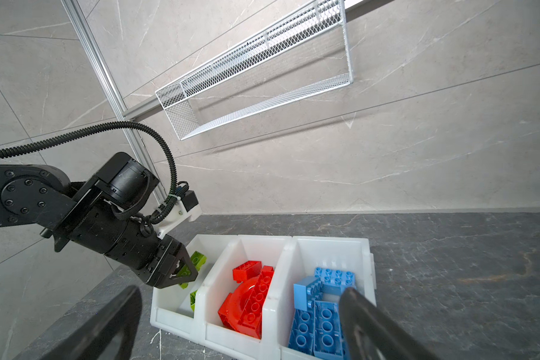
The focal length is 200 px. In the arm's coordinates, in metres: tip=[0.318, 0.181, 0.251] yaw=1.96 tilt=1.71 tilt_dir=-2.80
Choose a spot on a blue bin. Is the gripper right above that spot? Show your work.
Blue bin: pixel (333, 249)
Spot straight below the gripper: below the image
Offset right in the image ~ 0.112 m
Offset up in the image ~ 0.208 m
Image right, in the arm's axes = (cos(yaw), sin(yaw)) = (cos(1.96), sin(1.96)) = (-0.379, 0.925)
Image up, in the arm's axes = (-sin(yaw), cos(yaw)) = (-0.925, -0.379)
Move = offset right * image right + offset up * image up = 0.112 * (-0.379, 0.925) + 0.208 * (-0.925, -0.379) = (-0.235, 0.025) m
New position = tip + move = (0.318, 0.181) + (-0.235, 0.025) = (0.083, 0.206) m
Distance to move = sqrt((-0.235)**2 + 0.025**2) = 0.236 m
Lined up (within 0.02 m)? 0.236 >= 0.02, so no
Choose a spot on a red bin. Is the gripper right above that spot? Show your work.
Red bin: pixel (258, 249)
Spot straight below the gripper: below the image
Offset right in the image ~ -0.014 m
Offset up in the image ~ 0.275 m
Image right, in the arm's axes = (cos(yaw), sin(yaw)) = (cos(1.96), sin(1.96)) = (-0.379, 0.925)
Image up, in the arm's axes = (-sin(yaw), cos(yaw)) = (-0.925, -0.379)
Move = offset right * image right + offset up * image up = -0.014 * (-0.379, 0.925) + 0.275 * (-0.925, -0.379) = (-0.249, -0.117) m
New position = tip + move = (0.318, 0.181) + (-0.249, -0.117) = (0.069, 0.064) m
Distance to move = sqrt((-0.249)**2 + (-0.117)**2) = 0.275 m
Lined up (within 0.02 m)? 0.275 >= 0.02, so no
